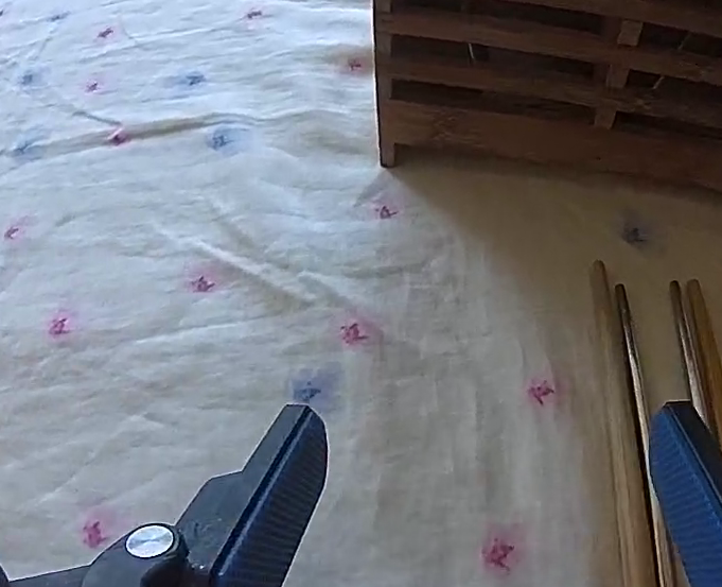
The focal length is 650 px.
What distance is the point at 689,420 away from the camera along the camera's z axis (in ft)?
0.334

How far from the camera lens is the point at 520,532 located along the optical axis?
141mm

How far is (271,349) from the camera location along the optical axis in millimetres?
171

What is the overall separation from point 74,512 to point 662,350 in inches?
6.30

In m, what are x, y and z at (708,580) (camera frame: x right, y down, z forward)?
(0.048, 0.043, 0.079)

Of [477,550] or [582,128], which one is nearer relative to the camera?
[477,550]

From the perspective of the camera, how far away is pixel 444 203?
198 mm

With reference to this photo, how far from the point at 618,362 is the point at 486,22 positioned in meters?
0.098

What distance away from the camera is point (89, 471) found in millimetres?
152

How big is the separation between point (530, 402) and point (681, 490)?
0.065 meters

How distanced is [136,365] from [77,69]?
0.488 ft

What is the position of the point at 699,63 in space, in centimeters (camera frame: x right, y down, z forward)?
(9.0, -6.2, 15.3)

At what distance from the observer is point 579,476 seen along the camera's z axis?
147mm

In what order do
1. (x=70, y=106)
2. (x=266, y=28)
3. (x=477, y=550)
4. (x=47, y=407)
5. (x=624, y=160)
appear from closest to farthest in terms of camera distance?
(x=477, y=550), (x=47, y=407), (x=624, y=160), (x=70, y=106), (x=266, y=28)

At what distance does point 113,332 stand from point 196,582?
0.112 m

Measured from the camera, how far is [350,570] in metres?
0.138

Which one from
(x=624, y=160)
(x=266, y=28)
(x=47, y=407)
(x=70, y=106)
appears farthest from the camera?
(x=266, y=28)

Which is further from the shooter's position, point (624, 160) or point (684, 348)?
point (624, 160)

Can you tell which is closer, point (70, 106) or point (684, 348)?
point (684, 348)

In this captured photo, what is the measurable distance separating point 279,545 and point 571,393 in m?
0.092

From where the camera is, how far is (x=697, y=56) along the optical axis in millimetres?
152

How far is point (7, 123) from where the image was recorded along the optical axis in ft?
0.759

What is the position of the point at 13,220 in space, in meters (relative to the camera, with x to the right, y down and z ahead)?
(-0.120, -0.022, 0.201)
